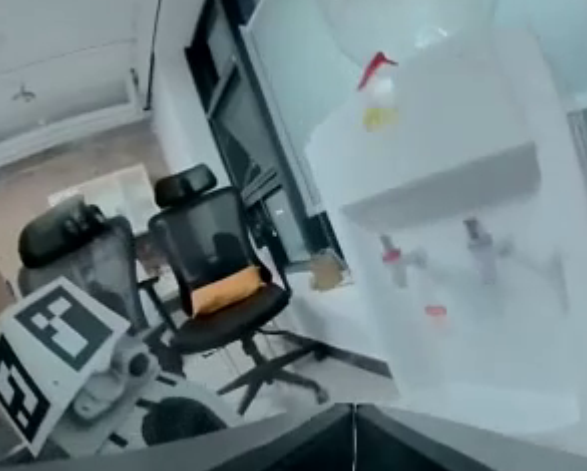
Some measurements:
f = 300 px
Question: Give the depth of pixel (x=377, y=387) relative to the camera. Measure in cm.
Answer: 114.3 centimeters

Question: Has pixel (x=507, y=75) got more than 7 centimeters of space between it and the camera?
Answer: yes

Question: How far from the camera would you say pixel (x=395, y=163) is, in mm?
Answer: 284 millimeters

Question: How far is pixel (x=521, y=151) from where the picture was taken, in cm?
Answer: 18.7 centimeters

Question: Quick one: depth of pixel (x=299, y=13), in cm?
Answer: 132.9 centimeters

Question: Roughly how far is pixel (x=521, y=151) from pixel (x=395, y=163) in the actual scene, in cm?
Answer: 12.2 centimeters

